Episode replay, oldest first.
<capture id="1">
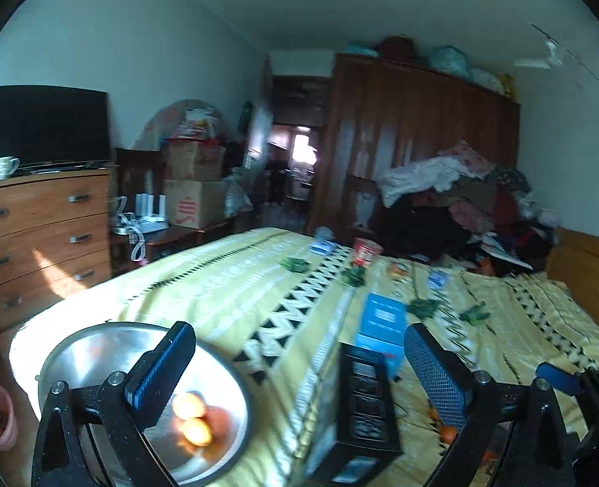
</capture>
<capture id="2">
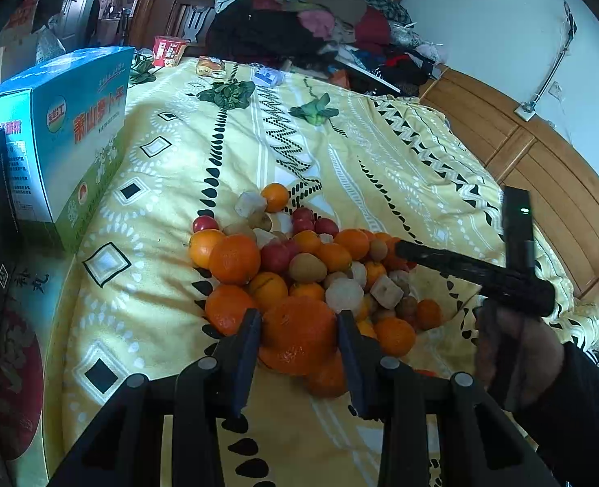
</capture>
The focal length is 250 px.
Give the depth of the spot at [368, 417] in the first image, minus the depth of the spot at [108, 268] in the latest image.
4.7cm
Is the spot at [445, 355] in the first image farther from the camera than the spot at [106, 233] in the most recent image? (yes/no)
No
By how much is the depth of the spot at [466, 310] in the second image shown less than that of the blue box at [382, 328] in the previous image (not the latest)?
9.1cm
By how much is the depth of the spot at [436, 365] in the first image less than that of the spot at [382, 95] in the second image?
110.8cm
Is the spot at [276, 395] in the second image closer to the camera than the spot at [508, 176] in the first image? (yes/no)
Yes
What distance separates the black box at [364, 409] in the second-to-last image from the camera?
21.5cm
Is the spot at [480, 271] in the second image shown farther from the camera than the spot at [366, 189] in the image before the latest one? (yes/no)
No
